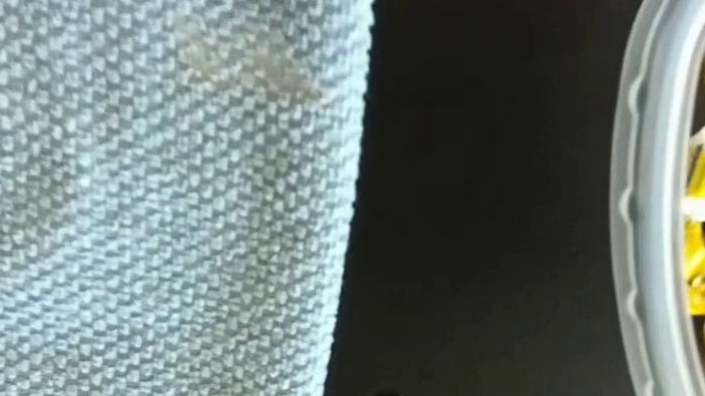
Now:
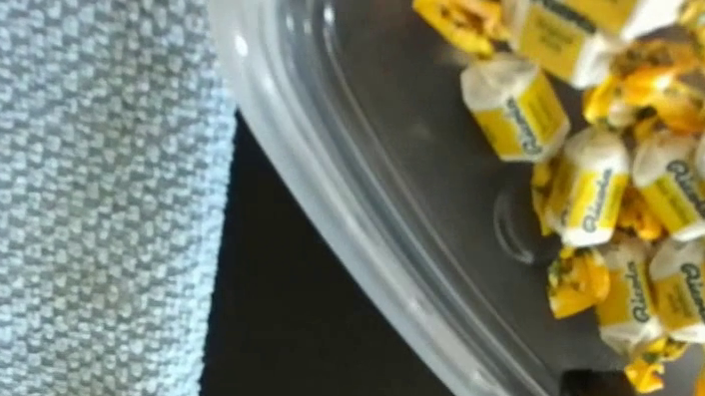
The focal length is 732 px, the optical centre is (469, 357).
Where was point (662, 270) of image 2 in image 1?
hidden
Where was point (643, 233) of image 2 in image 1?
hidden
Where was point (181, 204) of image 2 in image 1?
[301, 333]
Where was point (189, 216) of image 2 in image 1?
[307, 342]
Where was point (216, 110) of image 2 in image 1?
[330, 263]
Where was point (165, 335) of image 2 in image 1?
out of view
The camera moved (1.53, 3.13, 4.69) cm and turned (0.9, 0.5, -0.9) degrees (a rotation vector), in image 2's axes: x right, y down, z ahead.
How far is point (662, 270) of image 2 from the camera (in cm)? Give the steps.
In image 1: hidden, so can't triangulate
Estimated depth ≈ 16.2 cm
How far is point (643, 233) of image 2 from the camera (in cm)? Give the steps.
In image 1: hidden, so can't triangulate
Estimated depth ≈ 16.3 cm
